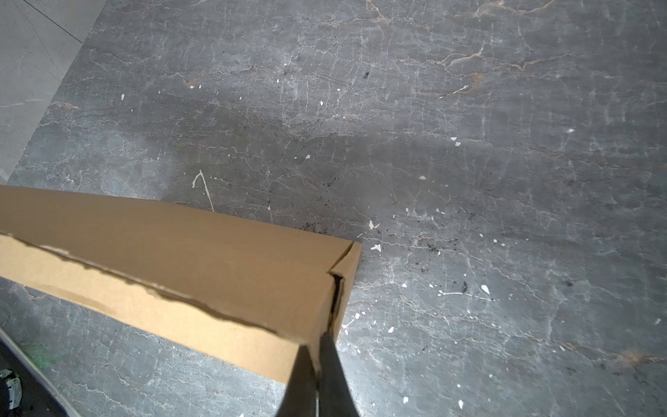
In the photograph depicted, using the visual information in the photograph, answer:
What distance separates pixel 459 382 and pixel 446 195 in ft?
0.57

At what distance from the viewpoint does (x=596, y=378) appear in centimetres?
20.8

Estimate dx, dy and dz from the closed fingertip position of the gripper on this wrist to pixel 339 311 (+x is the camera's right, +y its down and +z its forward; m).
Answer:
(0.012, -0.001, 0.026)

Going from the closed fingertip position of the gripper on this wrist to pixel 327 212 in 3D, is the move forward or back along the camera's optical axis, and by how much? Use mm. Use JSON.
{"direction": "forward", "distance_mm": 186}

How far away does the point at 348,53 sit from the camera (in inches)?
12.07

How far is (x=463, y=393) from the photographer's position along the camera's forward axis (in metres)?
0.23

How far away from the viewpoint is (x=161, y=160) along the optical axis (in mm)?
343

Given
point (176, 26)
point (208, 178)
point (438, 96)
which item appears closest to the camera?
point (438, 96)

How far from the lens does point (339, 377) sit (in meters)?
0.07

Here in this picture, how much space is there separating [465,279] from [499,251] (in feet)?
0.14

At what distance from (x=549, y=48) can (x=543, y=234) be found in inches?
7.57

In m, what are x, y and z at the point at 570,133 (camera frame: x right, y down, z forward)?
(0.259, -0.073, 0.241)

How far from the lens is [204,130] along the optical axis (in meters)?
0.34

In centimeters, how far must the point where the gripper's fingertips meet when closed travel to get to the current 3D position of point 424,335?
19.5

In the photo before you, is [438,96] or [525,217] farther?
[438,96]

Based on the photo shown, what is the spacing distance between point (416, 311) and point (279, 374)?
0.21 meters

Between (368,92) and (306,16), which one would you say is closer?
(368,92)

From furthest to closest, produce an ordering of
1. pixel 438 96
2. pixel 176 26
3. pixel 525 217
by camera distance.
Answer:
pixel 176 26 → pixel 438 96 → pixel 525 217

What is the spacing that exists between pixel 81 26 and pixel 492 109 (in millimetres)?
740

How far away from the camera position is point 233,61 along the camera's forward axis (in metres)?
0.34

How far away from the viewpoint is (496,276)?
0.23 meters

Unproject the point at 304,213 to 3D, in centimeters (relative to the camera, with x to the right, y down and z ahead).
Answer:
(-1.7, 0.6, 28.5)

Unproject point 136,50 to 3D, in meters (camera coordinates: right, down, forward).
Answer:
(-0.302, -0.247, 0.389)

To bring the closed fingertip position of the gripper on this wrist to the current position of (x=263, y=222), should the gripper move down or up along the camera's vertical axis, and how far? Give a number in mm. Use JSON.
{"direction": "up", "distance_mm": 35}

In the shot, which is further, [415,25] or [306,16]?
[306,16]

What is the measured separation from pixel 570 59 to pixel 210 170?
438mm

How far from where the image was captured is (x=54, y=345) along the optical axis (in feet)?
1.09
